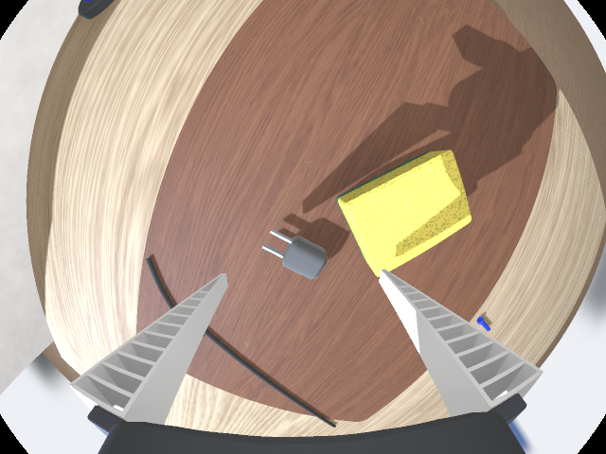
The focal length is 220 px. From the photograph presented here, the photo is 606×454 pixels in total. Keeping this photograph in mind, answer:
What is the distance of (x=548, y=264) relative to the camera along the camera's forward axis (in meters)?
0.183

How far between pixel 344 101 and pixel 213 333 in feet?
0.783

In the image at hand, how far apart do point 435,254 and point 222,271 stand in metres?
0.187

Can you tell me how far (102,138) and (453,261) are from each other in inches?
14.27

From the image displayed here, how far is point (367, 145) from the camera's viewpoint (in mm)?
151

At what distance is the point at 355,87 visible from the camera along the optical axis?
0.139 metres

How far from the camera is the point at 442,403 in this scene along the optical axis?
250 mm

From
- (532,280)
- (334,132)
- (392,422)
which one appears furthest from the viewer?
(392,422)

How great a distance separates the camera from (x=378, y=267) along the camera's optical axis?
13.8cm

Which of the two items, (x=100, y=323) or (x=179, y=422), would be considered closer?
(x=100, y=323)

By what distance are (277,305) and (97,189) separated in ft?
0.721

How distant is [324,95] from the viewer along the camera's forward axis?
0.141 meters

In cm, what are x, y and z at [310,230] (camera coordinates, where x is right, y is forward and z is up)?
(0.5, 16.7, -0.2)

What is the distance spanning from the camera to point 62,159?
0.144 m

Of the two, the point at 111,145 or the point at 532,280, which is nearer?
the point at 111,145

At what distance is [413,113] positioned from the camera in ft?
0.471

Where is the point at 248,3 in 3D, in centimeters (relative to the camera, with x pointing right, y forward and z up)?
(-4.7, 11.6, 19.2)
